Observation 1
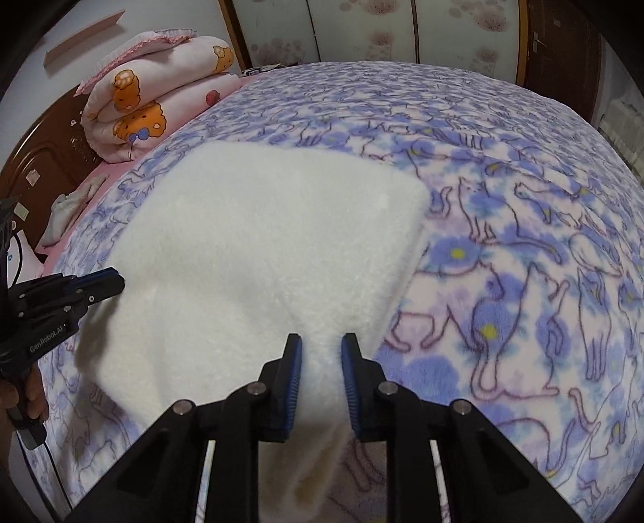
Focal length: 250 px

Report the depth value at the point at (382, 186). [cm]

about 17.5 cm

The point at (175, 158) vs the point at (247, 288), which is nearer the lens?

the point at (247, 288)

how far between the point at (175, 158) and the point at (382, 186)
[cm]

about 50.2 cm

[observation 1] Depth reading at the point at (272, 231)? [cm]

about 17.0 cm

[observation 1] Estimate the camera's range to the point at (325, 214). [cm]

about 17.0 cm

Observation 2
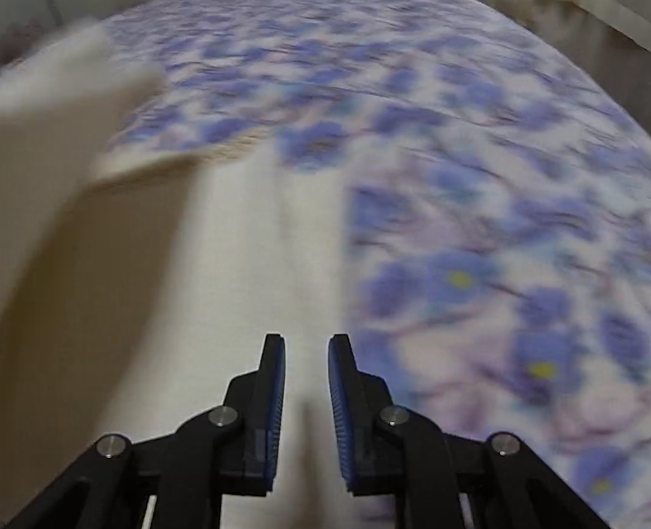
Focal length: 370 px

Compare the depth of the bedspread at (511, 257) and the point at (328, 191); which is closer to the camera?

the bedspread at (511, 257)

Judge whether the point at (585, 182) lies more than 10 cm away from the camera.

yes

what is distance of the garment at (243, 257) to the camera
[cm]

about 22.4 cm

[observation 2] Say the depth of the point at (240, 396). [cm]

about 8.7 cm

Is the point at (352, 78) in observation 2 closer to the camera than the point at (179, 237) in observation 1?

no

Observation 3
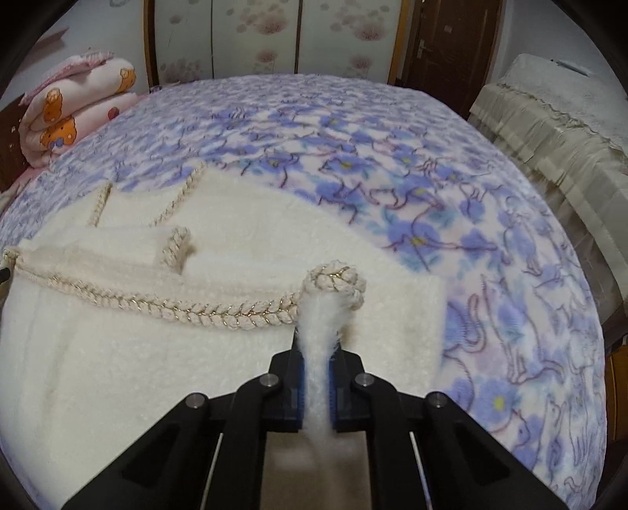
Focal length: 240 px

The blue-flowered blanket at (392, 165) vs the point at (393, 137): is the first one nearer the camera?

yes

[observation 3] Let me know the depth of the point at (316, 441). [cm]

about 9.9 cm

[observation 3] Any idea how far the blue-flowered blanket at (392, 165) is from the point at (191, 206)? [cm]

about 26.8 cm

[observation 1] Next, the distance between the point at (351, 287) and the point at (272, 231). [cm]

about 7.0 cm

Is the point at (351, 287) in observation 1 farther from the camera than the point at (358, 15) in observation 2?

no

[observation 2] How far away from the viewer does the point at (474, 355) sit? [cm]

about 18.3 cm

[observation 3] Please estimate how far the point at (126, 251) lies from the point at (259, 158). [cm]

about 19.4 cm

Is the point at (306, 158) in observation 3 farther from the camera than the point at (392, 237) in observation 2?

yes

